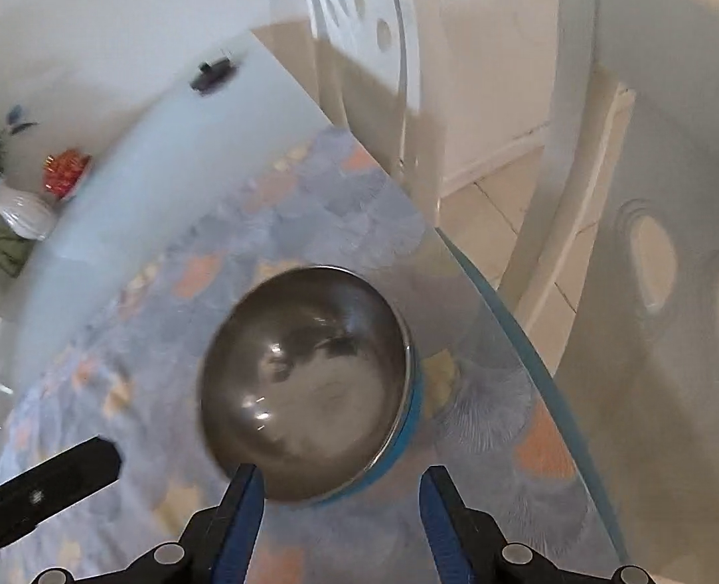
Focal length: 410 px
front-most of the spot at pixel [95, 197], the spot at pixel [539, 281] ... The spot at pixel [539, 281].
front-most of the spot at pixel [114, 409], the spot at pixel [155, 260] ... The spot at pixel [114, 409].
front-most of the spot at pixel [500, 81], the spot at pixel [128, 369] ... The spot at pixel [128, 369].
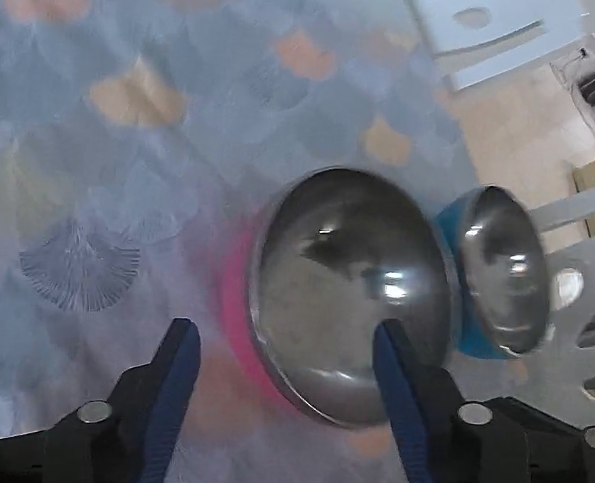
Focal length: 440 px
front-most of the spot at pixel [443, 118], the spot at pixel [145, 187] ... The spot at pixel [145, 187].
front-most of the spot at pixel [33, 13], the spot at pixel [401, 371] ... The spot at pixel [401, 371].
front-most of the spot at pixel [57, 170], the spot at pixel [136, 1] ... The spot at pixel [57, 170].
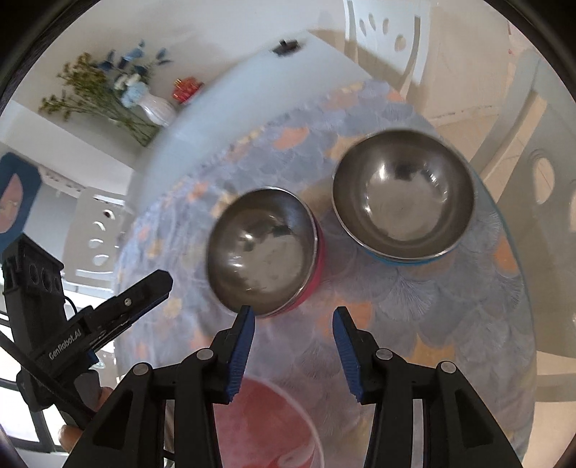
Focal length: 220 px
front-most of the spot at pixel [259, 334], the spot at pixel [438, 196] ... The spot at pixel [438, 196].
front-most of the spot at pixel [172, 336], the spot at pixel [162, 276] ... The spot at pixel [162, 276].
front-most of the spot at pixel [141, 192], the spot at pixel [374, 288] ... The spot at pixel [374, 288].
